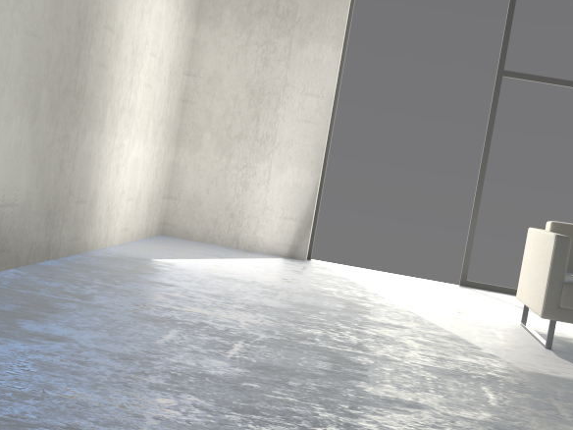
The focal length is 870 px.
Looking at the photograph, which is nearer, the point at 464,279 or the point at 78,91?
the point at 78,91

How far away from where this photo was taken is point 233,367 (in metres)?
2.93

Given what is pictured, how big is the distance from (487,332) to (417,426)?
224cm

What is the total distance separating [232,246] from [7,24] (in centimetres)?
357

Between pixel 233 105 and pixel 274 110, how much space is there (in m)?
0.33

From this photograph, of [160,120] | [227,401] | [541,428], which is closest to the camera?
[227,401]

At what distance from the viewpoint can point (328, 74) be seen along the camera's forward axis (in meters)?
6.89

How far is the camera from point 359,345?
3.71m

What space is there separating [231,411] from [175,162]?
479cm

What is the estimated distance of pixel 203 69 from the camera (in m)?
6.99

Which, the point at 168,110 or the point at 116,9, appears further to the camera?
the point at 168,110

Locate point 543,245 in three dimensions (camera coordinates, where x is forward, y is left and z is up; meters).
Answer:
(4.71, -1.40, -0.17)

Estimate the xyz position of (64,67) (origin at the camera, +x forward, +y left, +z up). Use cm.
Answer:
(441, 112, 74)

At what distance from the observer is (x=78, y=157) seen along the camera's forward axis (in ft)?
15.9

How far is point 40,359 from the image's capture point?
2.63 meters

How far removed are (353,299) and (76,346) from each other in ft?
8.17

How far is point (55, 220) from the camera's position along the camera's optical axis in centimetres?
466

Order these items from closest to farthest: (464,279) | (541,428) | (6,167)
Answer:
(541,428) < (6,167) < (464,279)

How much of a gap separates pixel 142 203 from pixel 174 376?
3783 millimetres

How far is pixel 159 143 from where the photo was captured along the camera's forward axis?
654cm

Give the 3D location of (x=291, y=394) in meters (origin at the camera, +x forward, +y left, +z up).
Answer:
(2.71, -0.02, -0.56)

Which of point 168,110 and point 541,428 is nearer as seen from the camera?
point 541,428

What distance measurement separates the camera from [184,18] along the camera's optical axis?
6.64 m
